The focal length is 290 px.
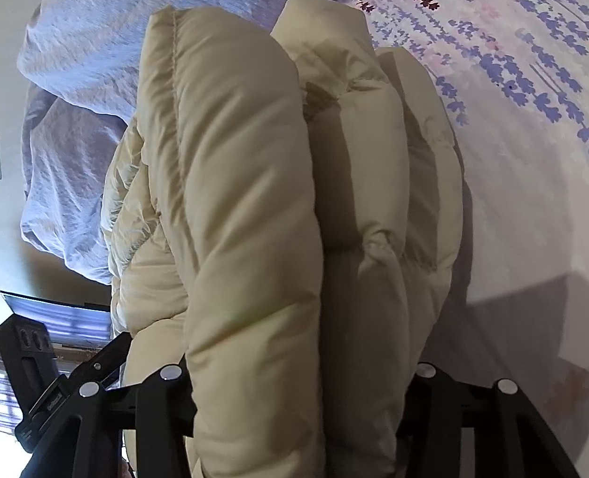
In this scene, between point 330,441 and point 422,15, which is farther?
point 422,15

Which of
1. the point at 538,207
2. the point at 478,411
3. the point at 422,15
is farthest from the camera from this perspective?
the point at 422,15

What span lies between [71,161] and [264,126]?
0.477 meters

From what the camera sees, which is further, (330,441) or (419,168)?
(419,168)

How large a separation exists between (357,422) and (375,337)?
0.077 feet

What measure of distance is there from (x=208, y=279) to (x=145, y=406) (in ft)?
0.145

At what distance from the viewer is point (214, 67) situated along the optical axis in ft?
0.215

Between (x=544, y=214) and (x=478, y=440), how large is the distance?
0.087 m

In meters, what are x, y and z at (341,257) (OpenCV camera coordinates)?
(0.012, 0.005, 0.073)

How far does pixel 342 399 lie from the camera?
64 mm

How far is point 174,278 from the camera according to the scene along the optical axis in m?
0.144

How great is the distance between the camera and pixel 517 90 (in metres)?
0.093

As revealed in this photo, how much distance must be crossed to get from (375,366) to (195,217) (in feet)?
0.185

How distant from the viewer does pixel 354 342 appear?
2.62 inches

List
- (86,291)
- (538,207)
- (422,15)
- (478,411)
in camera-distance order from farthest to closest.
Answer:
(86,291) > (422,15) > (538,207) > (478,411)

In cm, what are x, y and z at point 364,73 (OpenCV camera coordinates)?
(2.2, -5.4, 8.1)

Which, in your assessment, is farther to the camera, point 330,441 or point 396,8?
point 396,8

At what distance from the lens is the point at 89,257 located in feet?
1.883

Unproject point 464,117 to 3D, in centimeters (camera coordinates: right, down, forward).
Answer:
(8.3, -6.0, 11.5)

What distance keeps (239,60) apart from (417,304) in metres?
0.091

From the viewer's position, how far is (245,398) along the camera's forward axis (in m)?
0.054

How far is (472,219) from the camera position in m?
0.107

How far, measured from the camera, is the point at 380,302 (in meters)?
0.067
